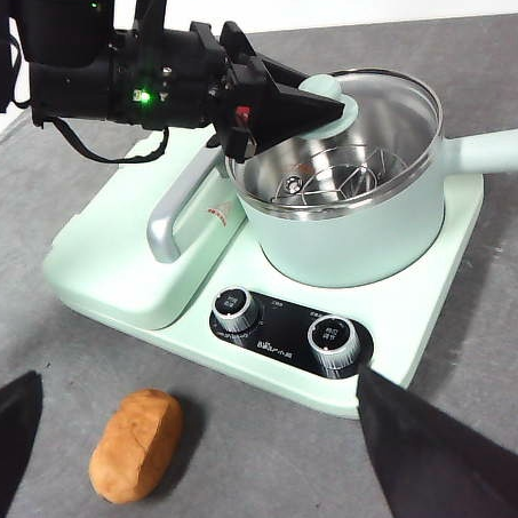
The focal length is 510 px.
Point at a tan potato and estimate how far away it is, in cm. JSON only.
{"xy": [137, 444], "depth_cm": 39.0}
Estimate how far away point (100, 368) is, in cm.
51.1
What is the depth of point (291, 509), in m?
0.366
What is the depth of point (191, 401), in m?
0.450
